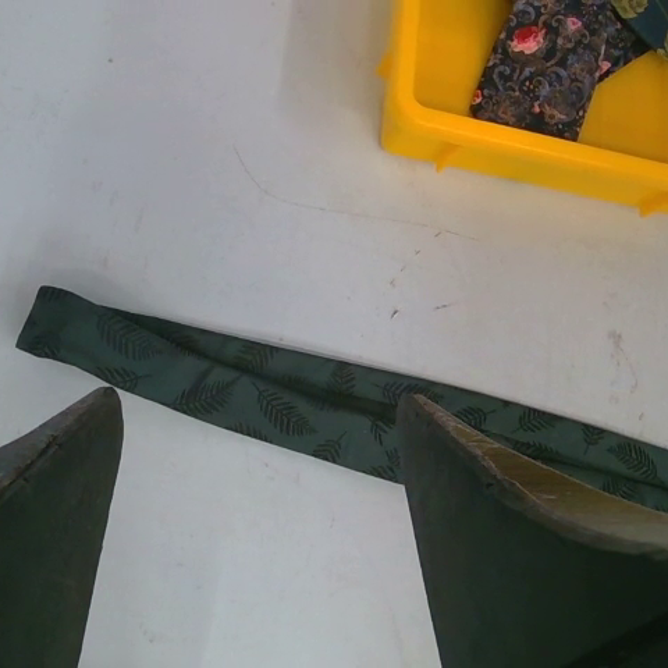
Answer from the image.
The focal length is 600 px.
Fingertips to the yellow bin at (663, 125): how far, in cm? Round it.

43 cm from the fingertips.

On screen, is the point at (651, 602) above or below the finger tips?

In the 2D image, the point at (651, 602) is below the finger tips.

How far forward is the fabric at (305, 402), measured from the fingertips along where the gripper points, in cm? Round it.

Looks like 10 cm.

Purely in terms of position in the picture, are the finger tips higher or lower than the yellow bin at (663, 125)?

The finger tips are lower in the picture.

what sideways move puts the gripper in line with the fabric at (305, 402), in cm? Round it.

3 cm to the right.

